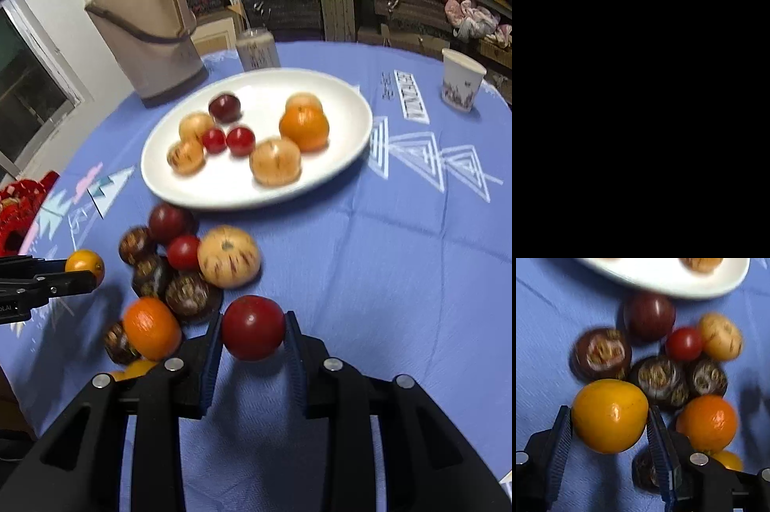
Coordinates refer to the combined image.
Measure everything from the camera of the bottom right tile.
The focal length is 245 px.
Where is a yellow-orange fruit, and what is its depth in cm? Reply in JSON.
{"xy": [609, 418], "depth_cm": 10.4}
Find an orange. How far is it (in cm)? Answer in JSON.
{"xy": [706, 424], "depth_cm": 14.9}
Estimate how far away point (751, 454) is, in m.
0.19
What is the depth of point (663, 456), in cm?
8.0
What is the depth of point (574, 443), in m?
0.16
